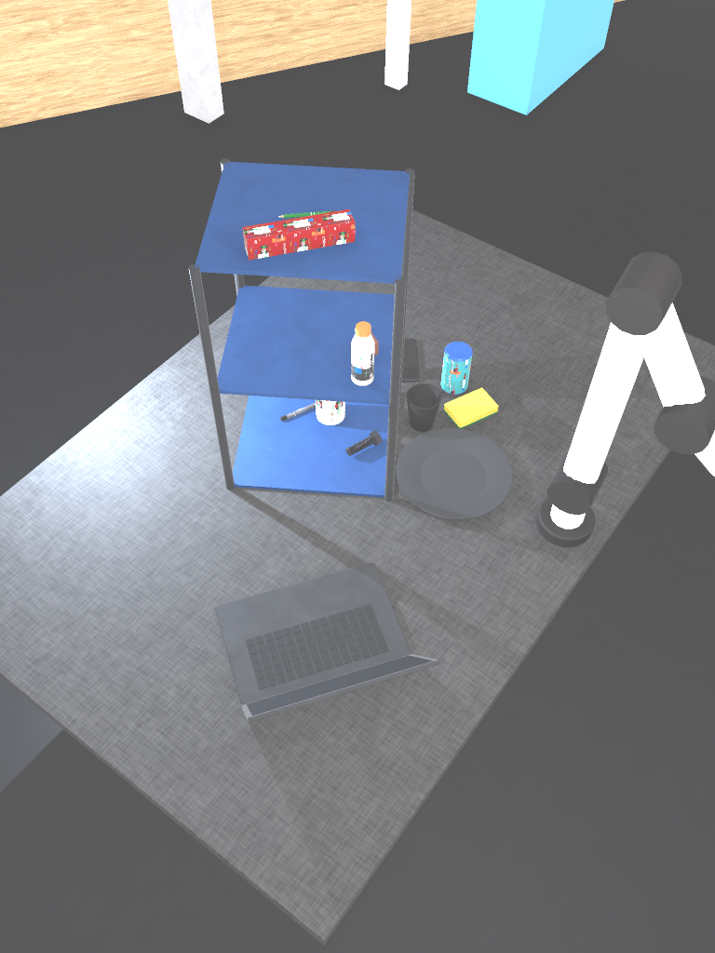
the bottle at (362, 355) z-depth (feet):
5.9
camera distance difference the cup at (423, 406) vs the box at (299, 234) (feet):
2.0
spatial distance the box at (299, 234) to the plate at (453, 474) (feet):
2.4
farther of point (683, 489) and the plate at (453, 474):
point (683, 489)
